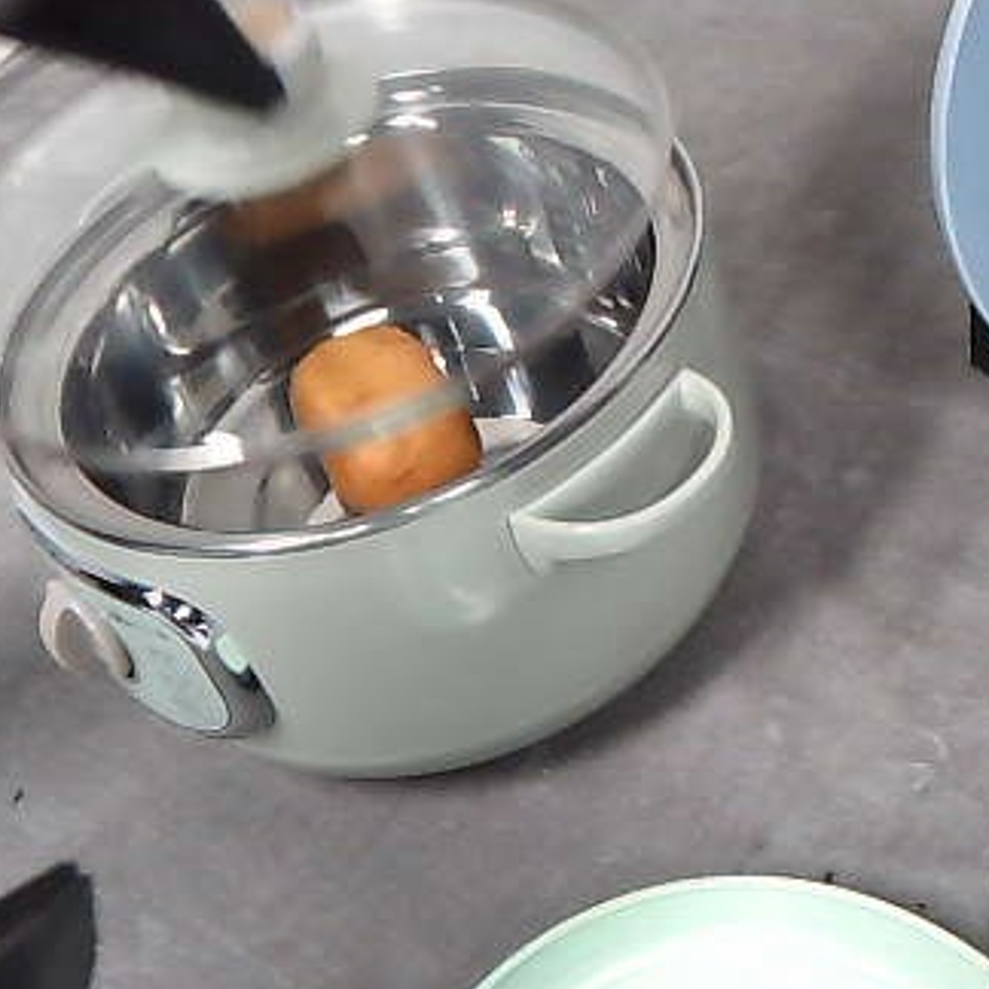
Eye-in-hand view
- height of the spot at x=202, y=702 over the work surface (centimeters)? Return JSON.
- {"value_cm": 7.2}
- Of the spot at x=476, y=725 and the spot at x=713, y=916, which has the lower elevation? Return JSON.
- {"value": "spot at x=713, y=916"}
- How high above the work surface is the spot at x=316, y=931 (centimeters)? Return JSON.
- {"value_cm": 0.0}
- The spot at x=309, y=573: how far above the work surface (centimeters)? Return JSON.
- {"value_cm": 12.3}
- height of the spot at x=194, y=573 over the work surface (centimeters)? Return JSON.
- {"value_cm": 12.4}
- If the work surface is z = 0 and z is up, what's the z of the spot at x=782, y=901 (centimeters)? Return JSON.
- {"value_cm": 2.3}
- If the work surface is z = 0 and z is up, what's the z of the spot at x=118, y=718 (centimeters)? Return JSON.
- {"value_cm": 0.0}
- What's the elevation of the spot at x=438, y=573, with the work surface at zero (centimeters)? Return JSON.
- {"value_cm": 11.1}
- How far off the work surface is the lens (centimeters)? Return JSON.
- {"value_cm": 39.0}
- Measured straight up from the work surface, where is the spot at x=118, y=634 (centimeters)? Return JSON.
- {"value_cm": 9.2}
